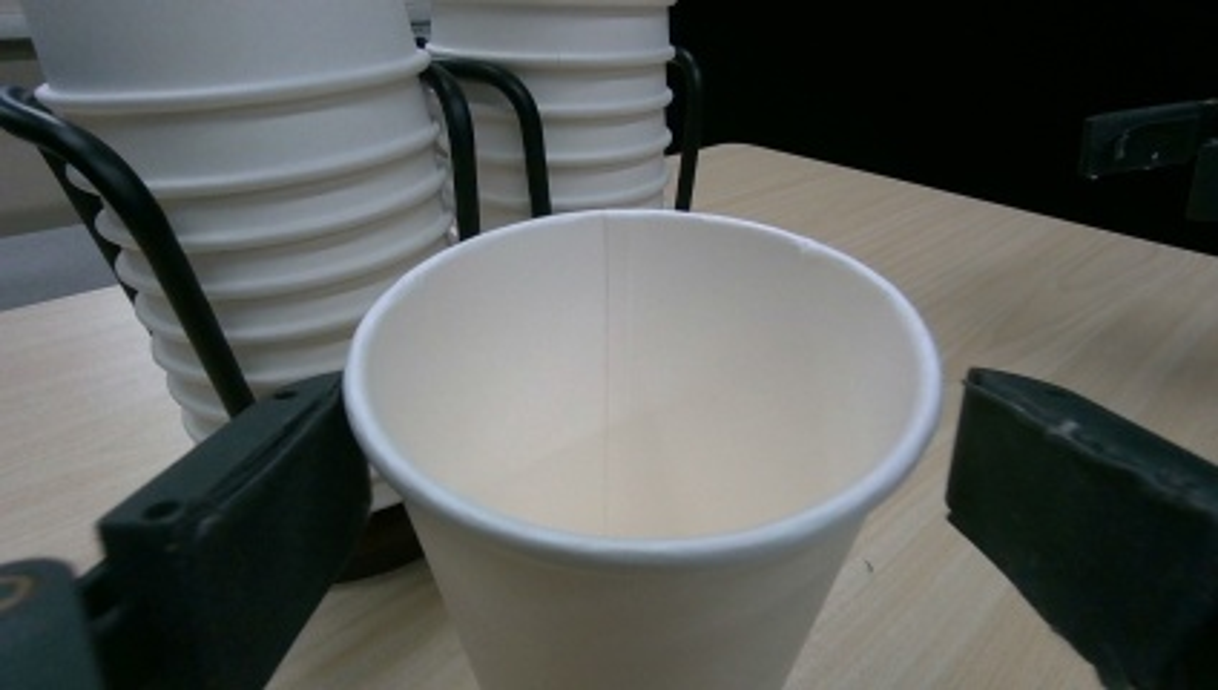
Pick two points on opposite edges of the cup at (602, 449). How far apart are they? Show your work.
True span ≈ 5.8 cm
Edges: (366, 449), (923, 449)
Span in pixels = 923 - 366 = 557 px
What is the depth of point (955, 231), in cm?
43.1
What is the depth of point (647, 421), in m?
0.139
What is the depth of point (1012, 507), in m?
0.074
